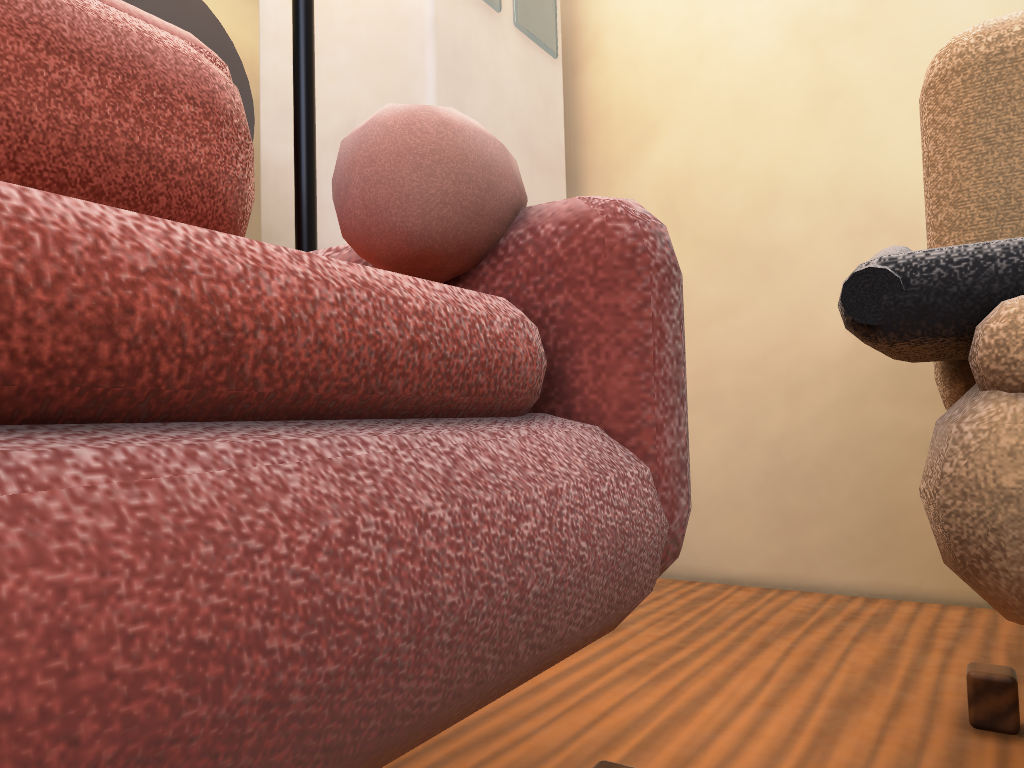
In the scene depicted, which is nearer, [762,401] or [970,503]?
[970,503]

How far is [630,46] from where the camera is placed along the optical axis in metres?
2.166

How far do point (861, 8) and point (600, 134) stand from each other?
728 mm

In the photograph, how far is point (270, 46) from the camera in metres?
1.828

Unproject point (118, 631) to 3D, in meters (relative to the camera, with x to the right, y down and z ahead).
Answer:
(-0.137, 0.086, 0.261)

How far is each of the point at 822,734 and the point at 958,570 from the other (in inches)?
17.96

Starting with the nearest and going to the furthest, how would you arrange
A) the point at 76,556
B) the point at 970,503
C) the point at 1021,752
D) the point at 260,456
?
the point at 76,556 < the point at 260,456 < the point at 970,503 < the point at 1021,752

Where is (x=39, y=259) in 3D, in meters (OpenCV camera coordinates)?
(-0.195, -0.051, 0.308)

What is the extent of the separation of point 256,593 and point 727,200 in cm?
191.3

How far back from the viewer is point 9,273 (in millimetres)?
296

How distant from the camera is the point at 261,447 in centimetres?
36.9

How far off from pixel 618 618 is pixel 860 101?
1.660 m

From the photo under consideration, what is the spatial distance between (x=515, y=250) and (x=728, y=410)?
1.376m

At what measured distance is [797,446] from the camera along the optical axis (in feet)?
6.194

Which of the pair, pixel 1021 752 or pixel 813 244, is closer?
pixel 1021 752

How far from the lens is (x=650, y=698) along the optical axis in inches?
46.56

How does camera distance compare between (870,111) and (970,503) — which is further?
(870,111)

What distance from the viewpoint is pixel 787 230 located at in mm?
1916

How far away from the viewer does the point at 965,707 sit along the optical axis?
1.113 meters

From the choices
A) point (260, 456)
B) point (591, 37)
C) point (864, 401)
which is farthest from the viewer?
point (591, 37)

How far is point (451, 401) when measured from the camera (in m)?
0.553

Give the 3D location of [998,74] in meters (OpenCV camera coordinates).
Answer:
(0.653, -0.415, 1.004)

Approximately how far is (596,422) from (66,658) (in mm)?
509
